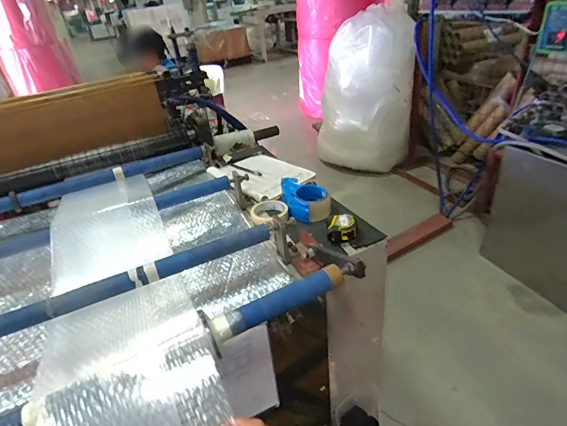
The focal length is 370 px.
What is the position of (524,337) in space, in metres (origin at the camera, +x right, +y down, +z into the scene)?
(0.978, 0.507, 1.539)

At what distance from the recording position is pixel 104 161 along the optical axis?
1159 mm

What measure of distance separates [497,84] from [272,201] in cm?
223.2

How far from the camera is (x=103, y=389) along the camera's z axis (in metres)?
0.469

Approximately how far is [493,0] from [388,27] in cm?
58.1

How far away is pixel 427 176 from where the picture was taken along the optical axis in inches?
99.04

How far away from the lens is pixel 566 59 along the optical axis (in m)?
1.854

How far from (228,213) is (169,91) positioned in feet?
1.958

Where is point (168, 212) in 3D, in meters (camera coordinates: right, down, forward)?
(-0.325, -0.001, 1.025)

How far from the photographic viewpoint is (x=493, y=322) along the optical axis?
160.9 cm

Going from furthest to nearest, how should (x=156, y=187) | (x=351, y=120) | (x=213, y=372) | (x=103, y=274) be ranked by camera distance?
(x=351, y=120) > (x=156, y=187) > (x=103, y=274) > (x=213, y=372)

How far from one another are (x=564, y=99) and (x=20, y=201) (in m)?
2.564

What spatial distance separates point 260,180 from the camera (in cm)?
108.8

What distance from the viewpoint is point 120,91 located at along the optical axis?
1227 millimetres

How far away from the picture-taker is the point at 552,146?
4.958ft

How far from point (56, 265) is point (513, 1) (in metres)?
2.202

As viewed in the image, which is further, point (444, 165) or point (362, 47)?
point (444, 165)

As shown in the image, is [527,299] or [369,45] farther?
[369,45]

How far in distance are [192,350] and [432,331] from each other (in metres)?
1.401

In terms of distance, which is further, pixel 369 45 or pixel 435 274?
pixel 369 45

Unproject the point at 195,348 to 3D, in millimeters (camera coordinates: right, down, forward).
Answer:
(-124, 189, 512)

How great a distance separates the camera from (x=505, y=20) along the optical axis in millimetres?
1848

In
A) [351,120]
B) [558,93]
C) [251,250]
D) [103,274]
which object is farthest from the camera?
[351,120]
